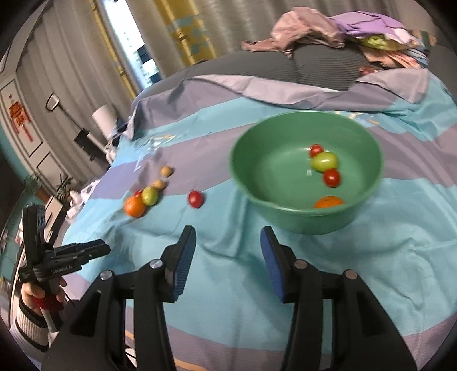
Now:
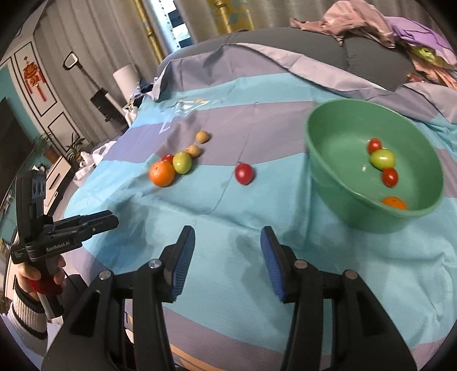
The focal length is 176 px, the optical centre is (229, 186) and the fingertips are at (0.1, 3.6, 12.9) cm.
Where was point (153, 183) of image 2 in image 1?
[129, 215]
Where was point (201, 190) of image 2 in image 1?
[164, 217]
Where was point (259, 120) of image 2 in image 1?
[211, 149]
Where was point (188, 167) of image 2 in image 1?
[154, 199]
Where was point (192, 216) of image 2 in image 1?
[157, 238]
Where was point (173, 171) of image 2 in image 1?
[142, 204]
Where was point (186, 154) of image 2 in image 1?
[152, 188]
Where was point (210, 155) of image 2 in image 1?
[172, 186]
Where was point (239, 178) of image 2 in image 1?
[191, 203]
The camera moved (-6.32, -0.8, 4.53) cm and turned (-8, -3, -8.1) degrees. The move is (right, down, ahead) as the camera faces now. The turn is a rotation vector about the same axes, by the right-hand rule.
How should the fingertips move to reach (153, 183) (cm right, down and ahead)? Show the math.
Match in image 1: (129, 215)
Lens distortion: too large to triangulate
Depth by eye ≈ 28.7 cm
Right of the camera ≈ -13.2 cm
Down from the camera ≈ -0.6 cm
Offset = (right, down, depth) - fingertips = (-13.2, -0.6, 28.7) - (0.1, 3.6, 12.9) = (-13.3, -4.2, 15.8) cm
If I closed now, would that point be between the fingertips? no
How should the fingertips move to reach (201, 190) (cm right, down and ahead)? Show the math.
Match in image 1: (164, 217)
Lens distortion: too large to triangulate
Depth by eye ≈ 27.0 cm
Right of the camera = (x - centre x) · depth / focal length = (201 - 229) · 27.0 / 176 = -4.3 cm
Down from the camera = (y - centre y) · depth / focal length = (190 - 186) · 27.0 / 176 = 0.6 cm
Offset = (right, down, depth) - fingertips = (-4.3, 0.6, 27.0) - (0.1, 3.6, 12.9) = (-4.4, -3.0, 14.1) cm
If I closed now, would that point be between the fingertips? no
